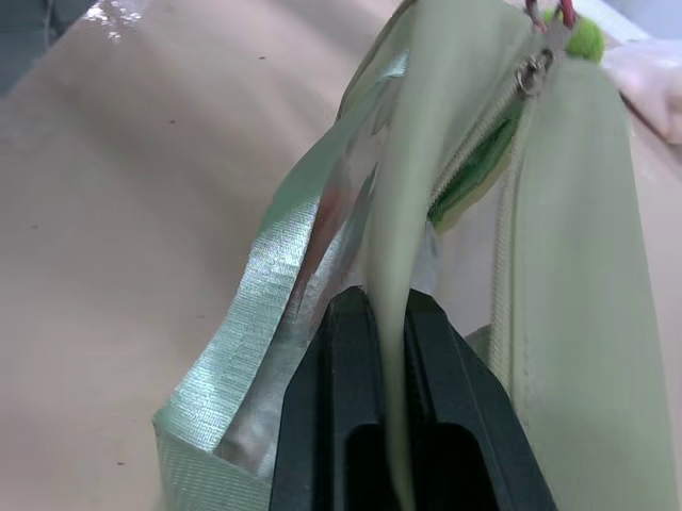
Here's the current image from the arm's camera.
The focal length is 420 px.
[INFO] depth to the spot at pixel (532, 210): 10.0cm.
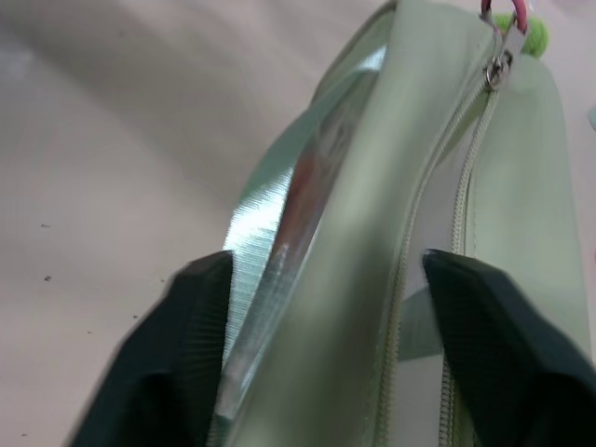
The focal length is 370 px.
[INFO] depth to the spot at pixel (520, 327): 6.4cm.
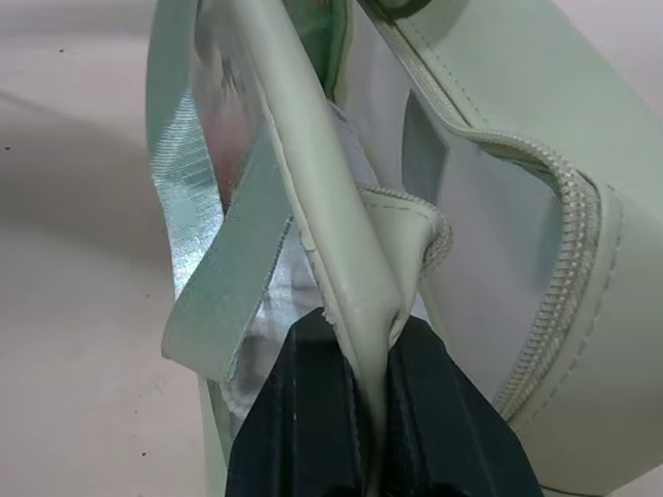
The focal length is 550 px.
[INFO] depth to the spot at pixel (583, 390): 9.0cm.
